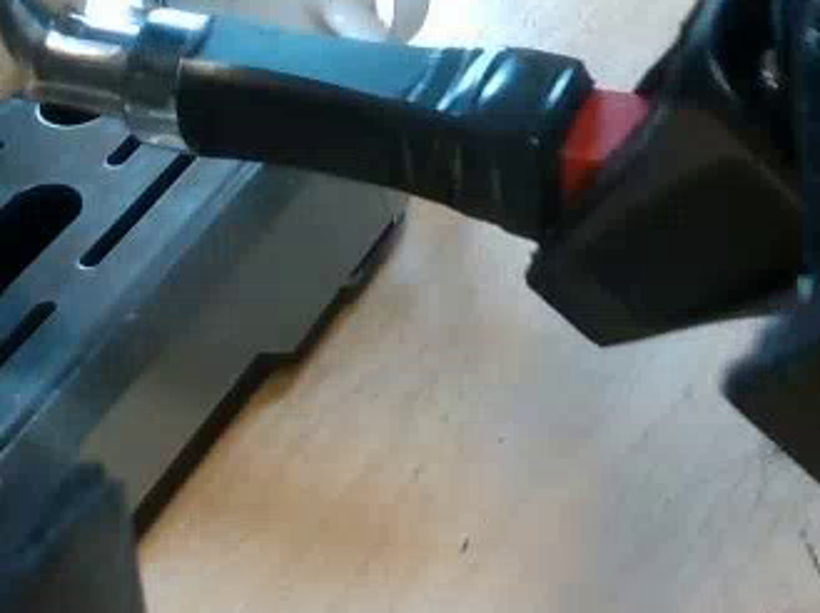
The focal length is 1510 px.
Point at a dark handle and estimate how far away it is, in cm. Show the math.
Position in the image: (462, 128)
Opposite edges: (188, 56), (558, 150)
Size in pixels = sqrt((558 - 188)^2 + (150 - 56)^2) = 382 px
Real size: about 6.7 cm
Depth = focal length * real size / size in pixels = 1510 * 6.7 / 382 = 26.5 cm
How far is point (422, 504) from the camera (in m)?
0.380
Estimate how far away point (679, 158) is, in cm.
22.0
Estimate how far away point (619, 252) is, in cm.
24.2
